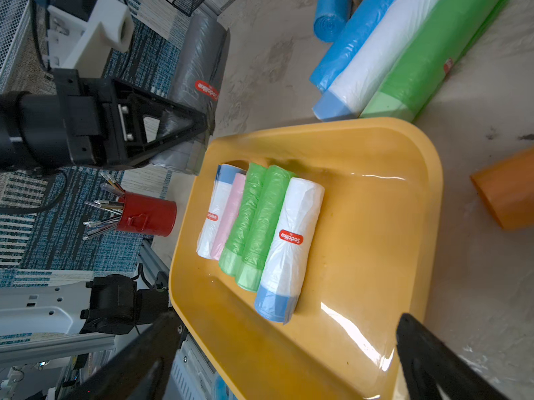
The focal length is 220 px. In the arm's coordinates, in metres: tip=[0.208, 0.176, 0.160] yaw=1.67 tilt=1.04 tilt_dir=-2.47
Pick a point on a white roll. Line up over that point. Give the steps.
White roll: at (354, 86)
Where the gripper would land: (401, 306)
Error right in the image ≈ -0.003 m
Error up in the image ≈ 0.203 m
Image right, in the arm's axes = (cos(yaw), sin(yaw)) = (cos(1.67), sin(1.67)) = (-0.099, 0.995)
Image up, in the arm's axes = (-sin(yaw), cos(yaw)) = (-0.995, -0.099)
Move = error right · image right + error up · image up = -0.003 · (-0.099, 0.995) + 0.203 · (-0.995, -0.099) = (-0.202, -0.023) m
New position = tip + move = (0.208, 0.176) + (-0.202, -0.023) = (0.006, 0.153) m
Distance to move = √((-0.202)² + (-0.023)²) = 0.203 m
Lined up to begin with (within 0.02 m)? 0.203 ≥ 0.02, so no
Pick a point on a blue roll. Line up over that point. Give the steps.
Blue roll: at (371, 15)
Where the gripper would land: (401, 306)
Error right in the image ≈ 0.027 m (measured parallel to the ground, though from here the point appears left of the landing spot)
Error up in the image ≈ 0.276 m
Image right, in the arm's axes = (cos(yaw), sin(yaw)) = (cos(1.67), sin(1.67)) = (-0.099, 0.995)
Image up, in the arm's axes = (-sin(yaw), cos(yaw)) = (-0.995, -0.099)
Move = error right · image right + error up · image up = 0.027 · (-0.099, 0.995) + 0.276 · (-0.995, -0.099) = (-0.277, 0.000) m
New position = tip + move = (0.208, 0.176) + (-0.277, 0.000) = (-0.069, 0.176) m
Distance to move = √((-0.277)² + 0.000²) = 0.277 m
Lined up to begin with (within 0.02 m)? 0.277 ≥ 0.02, so no
